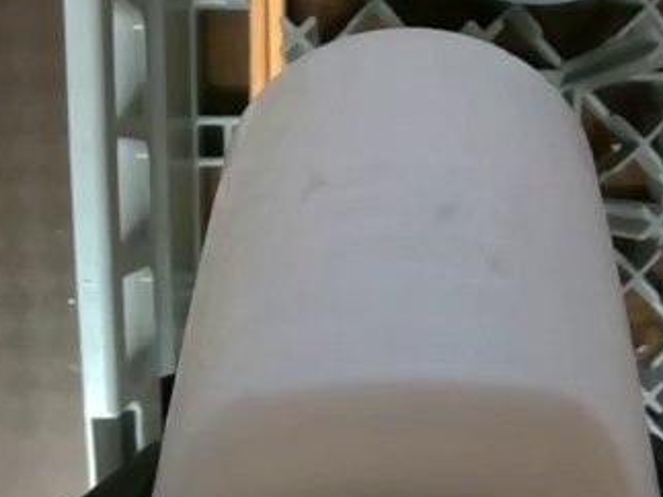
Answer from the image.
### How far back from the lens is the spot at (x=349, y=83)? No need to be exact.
10 cm

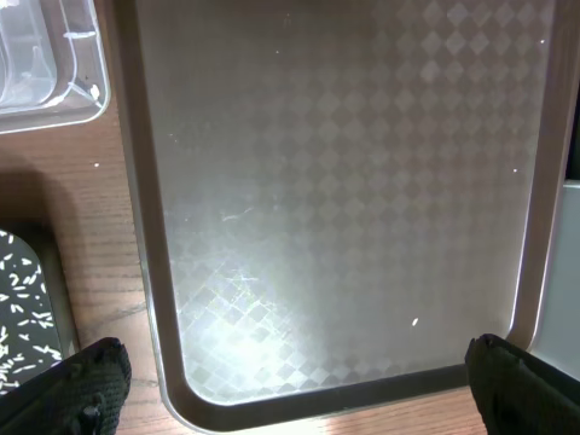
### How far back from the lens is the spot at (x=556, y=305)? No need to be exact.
31 cm

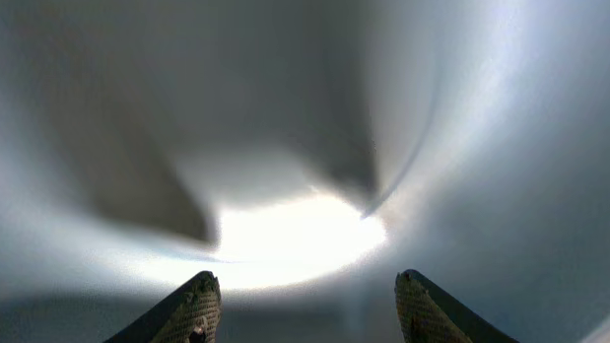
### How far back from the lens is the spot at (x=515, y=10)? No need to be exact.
9 cm

